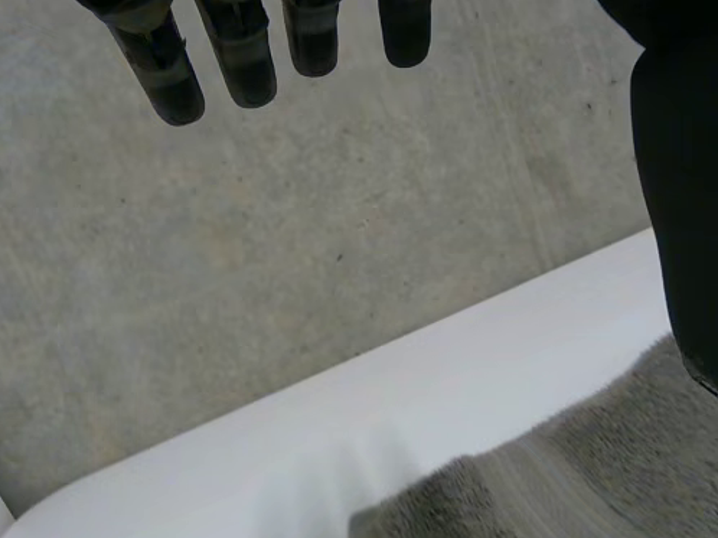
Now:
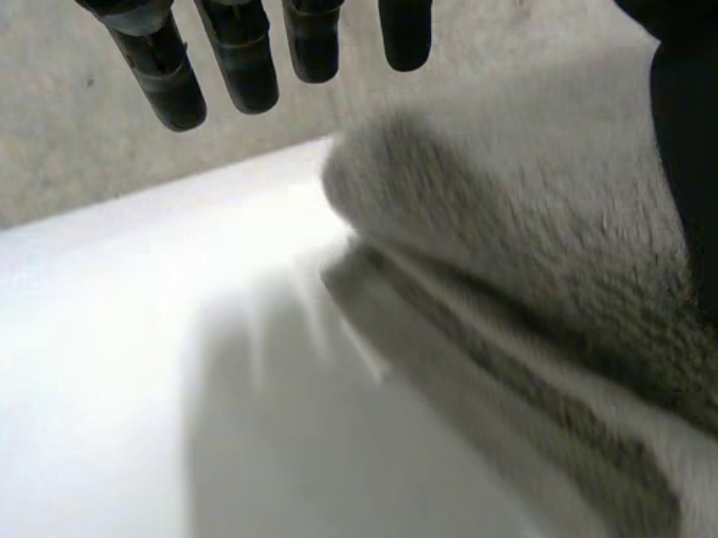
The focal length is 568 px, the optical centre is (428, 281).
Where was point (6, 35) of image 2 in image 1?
[281, 229]
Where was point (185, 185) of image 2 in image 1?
[426, 338]
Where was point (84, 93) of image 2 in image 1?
[336, 267]
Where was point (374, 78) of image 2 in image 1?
[568, 222]
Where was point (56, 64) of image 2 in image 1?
[316, 246]
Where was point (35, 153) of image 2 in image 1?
[296, 323]
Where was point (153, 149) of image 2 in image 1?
[389, 308]
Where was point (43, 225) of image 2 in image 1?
[314, 388]
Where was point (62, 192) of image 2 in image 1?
[315, 355]
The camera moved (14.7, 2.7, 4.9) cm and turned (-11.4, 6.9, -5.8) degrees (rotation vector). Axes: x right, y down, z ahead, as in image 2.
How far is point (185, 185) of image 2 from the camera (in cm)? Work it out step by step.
Same point in image 1: (426, 338)
Lens distortion: small
Without the rotation = (426, 338) rotated by (11.4, -6.9, 5.8) degrees = (357, 221)
Parallax in x = 357 - 185 = 172 px
Pixels from centre = 357 - 428 = -71 px
Depth = (focal length · move right - pixels from centre · move ahead) / parallax = (568 · 14.7 - (-71) · 4.9) / 172 = (8349.6 - (-347.9)) / 172 = 8697.5 / 172 = 50.6 cm
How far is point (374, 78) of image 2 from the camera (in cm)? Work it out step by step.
Same point in image 1: (568, 222)
Lens distortion: small
Without the rotation = (568, 222) rotated by (11.4, -6.9, 5.8) degrees = (512, 118)
Parallax in x = 512 - 374 = 138 px
Pixels from centre = 512 - 428 = 84 px
Depth = (focal length · move right - pixels from centre · move ahead) / parallax = (568 · 14.7 - 84 · 4.9) / 138 = (8349.6 - 411.6) / 138 = 7938 / 138 = 57.5 cm
